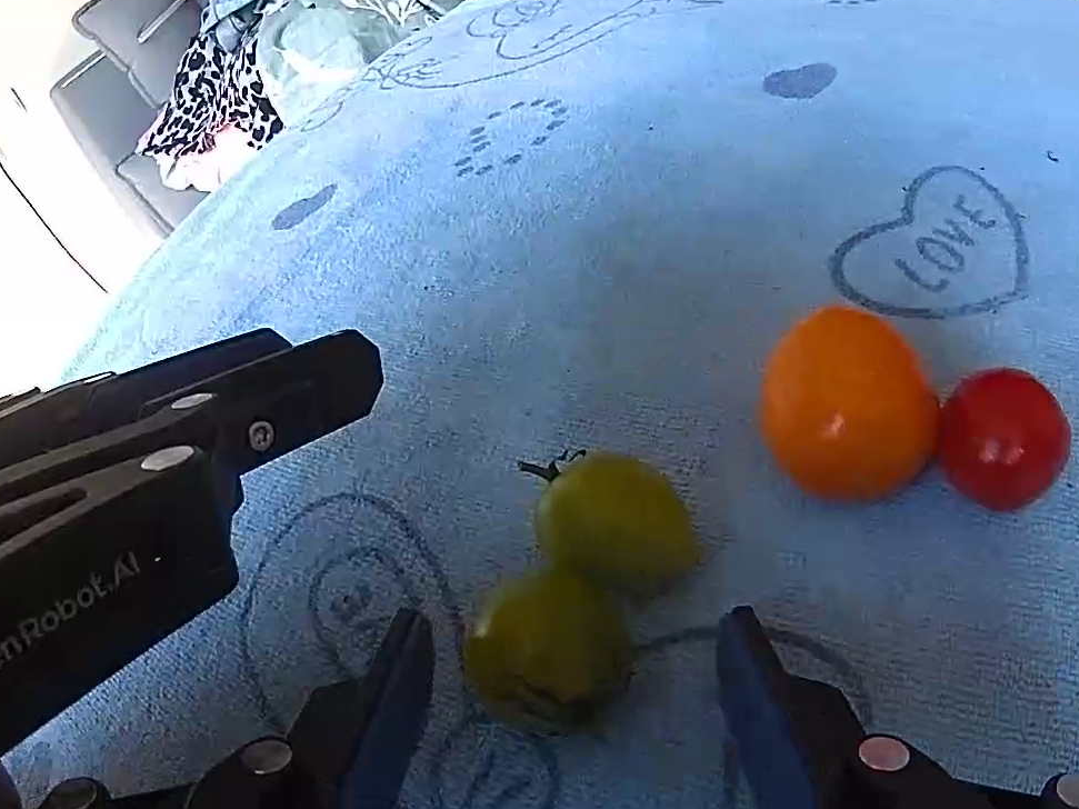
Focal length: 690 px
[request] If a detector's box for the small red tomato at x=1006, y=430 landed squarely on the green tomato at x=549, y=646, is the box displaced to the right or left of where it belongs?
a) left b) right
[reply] a
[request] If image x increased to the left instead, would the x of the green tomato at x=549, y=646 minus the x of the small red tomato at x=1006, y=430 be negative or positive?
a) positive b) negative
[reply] a
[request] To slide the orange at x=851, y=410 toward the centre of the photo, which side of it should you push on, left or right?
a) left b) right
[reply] b
